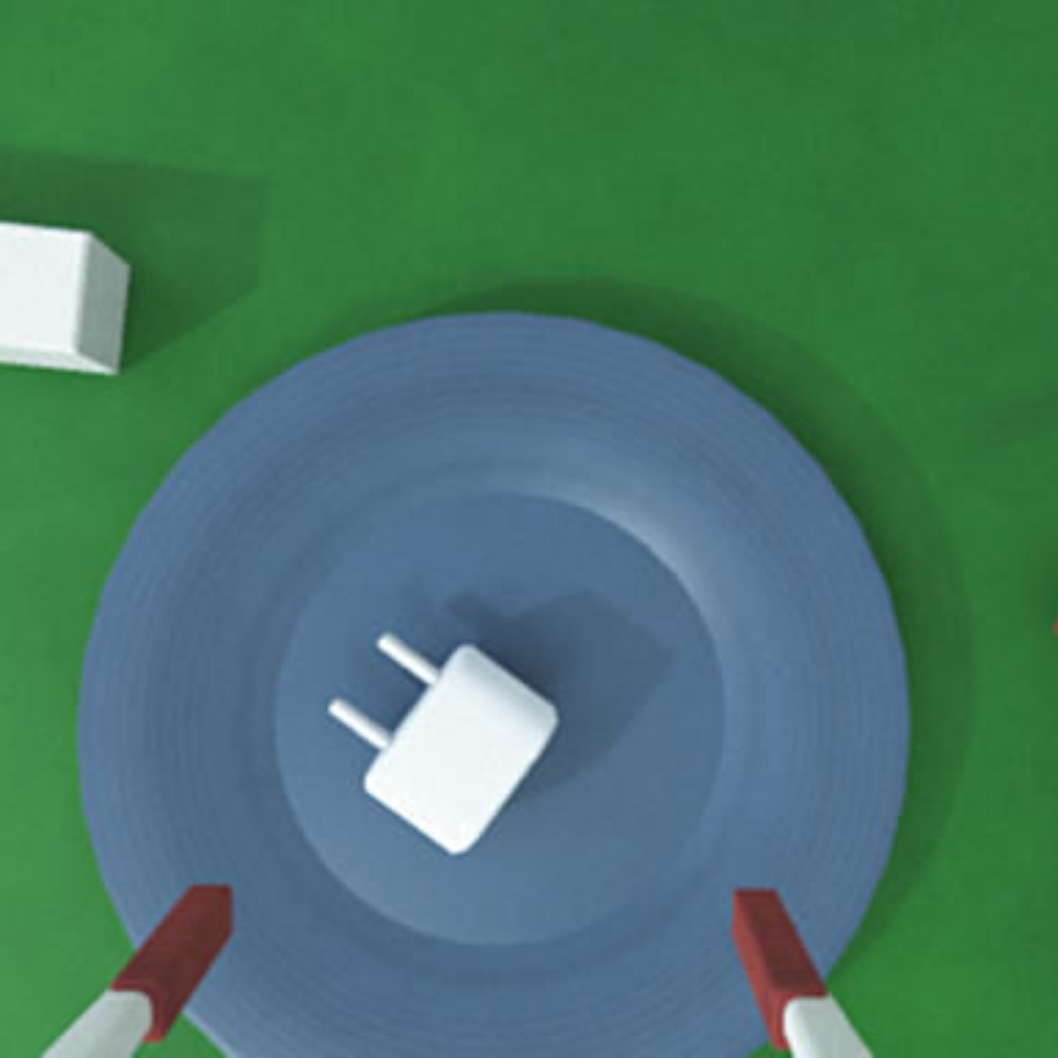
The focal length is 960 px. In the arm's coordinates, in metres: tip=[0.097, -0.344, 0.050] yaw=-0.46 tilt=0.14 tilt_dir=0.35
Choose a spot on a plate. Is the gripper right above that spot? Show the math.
Plate: pixel (579, 588)
Where the gripper would land: (471, 771)
Gap right in the picture ≈ 0.028 m
Gap up in the picture ≈ 0.040 m
Picture right, in the arm's axes = (cos(yaw), sin(yaw)) = (cos(-0.46), sin(-0.46)) = (0.896, -0.444)
Picture up, in the arm's axes = (-sin(yaw), cos(yaw)) = (0.444, 0.896)
Move = gap right · picture right + gap up · picture up = 0.028 · (0.896, -0.444) + 0.040 · (0.444, 0.896) = (0.043, 0.023) m
Target = tip + move = (0.097, -0.344) + (0.043, 0.023) = (0.140, -0.321) m
Distance to move = √(0.043² + 0.023²) = 0.049 m
Lined up (within 0.02 m)? 0.049 ≥ 0.02, so no
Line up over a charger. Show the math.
Charger: pixel (453, 742)
Where the gripper would land: (471, 771)
Gap right in the picture ≈ -0.004 m
Gap up in the picture ≈ 0.007 m
Picture right, in the arm's axes = (cos(yaw), sin(yaw)) = (cos(-0.46), sin(-0.46)) = (0.896, -0.444)
Picture up, in the arm's axes = (-sin(yaw), cos(yaw)) = (0.444, 0.896)
Move = gap right · picture right + gap up · picture up = -0.004 · (0.896, -0.444) + 0.007 · (0.444, 0.896) = (0.000, 0.008) m
Target = tip + move = (0.097, -0.344) + (0.000, 0.008) = (0.097, -0.336) m
Distance to move = √(0.000² + 0.008²) = 0.008 m
Lined up before the move (within 0.02 m)? 0.008 < 0.02, so yes
